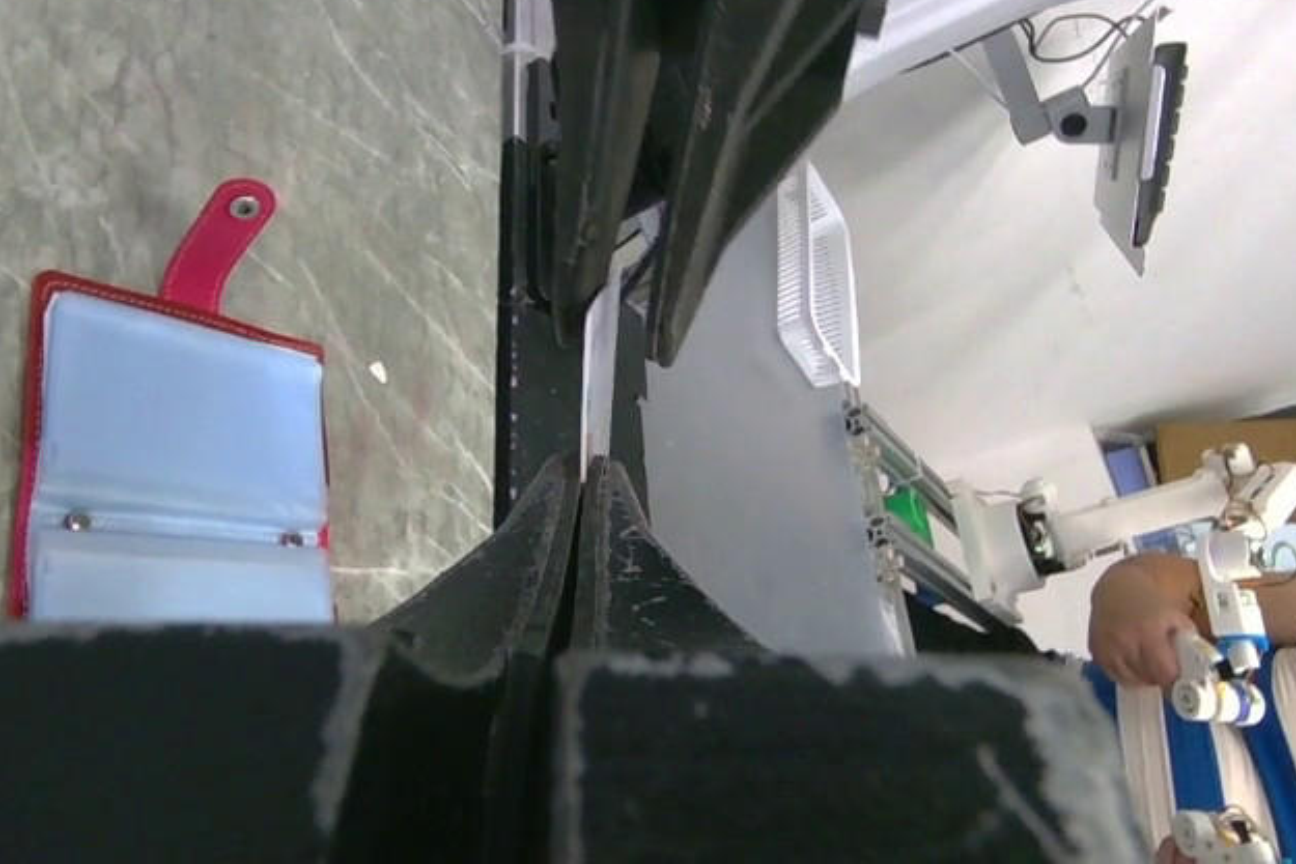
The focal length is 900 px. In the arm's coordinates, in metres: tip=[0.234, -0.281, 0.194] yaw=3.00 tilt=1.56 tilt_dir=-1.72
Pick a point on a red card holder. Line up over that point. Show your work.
Red card holder: at (173, 469)
Going straight down, the gripper lands at: (61, 693)
Gap right in the picture ≈ 0.003 m
Gap up in the picture ≈ 0.070 m
Picture right, in the arm's axes = (cos(yaw), sin(yaw)) = (cos(3.00), sin(3.00)) = (-0.990, 0.141)
Picture up, in the arm's axes = (-sin(yaw), cos(yaw)) = (-0.141, -0.990)
Move = gap right · picture right + gap up · picture up = 0.003 · (-0.990, 0.141) + 0.070 · (-0.141, -0.990) = (-0.013, -0.069) m
Target = tip + move = (0.234, -0.281) + (-0.013, -0.069) = (0.221, -0.350) m
Length of the move = √((-0.013)² + (-0.069)²) = 0.070 m
Already lined up (within 0.02 m)? 0.070 ≥ 0.02, so no
